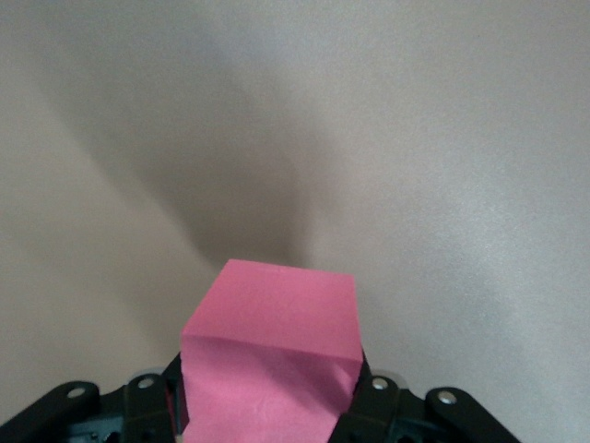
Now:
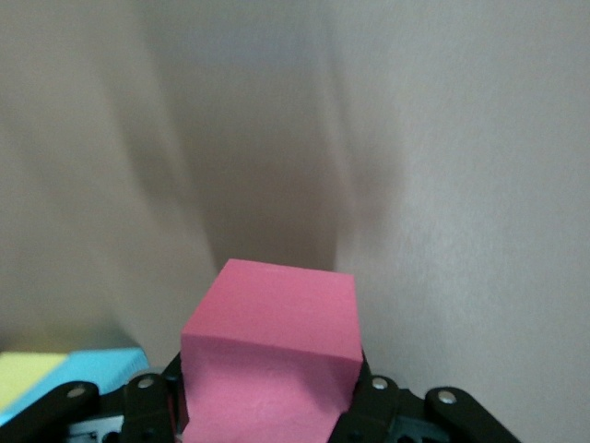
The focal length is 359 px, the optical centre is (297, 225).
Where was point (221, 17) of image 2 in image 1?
[214, 243]
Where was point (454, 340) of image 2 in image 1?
hidden
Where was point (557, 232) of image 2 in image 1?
[509, 311]
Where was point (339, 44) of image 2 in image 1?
[303, 239]
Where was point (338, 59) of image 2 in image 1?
[306, 248]
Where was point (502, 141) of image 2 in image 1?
[444, 266]
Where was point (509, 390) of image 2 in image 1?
[525, 426]
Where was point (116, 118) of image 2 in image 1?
[163, 323]
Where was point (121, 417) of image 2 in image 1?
on the gripper
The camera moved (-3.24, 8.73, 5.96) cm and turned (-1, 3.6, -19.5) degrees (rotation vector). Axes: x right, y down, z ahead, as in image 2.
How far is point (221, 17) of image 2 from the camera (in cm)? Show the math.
Same point in image 1: (214, 243)
Lens distortion: small
With the camera's turn undone = (214, 243) rotated by (1, -3.6, 19.5) degrees = (190, 204)
Parallax in y = 204 − 17 = 187 px
Pixels from centre = 204 − 225 = -21 px
Depth = (focal length × move down − pixels from centre × move ahead) / parallax = (359 × 8.73 − (-21) × 5.96) / 187 = (3134.07 − (-125.16)) / 187 = 3259.23 / 187 = 17.4 cm
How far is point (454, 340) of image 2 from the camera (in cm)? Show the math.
Same point in image 1: hidden, so can't triangulate
Estimated depth ≈ 20.2 cm
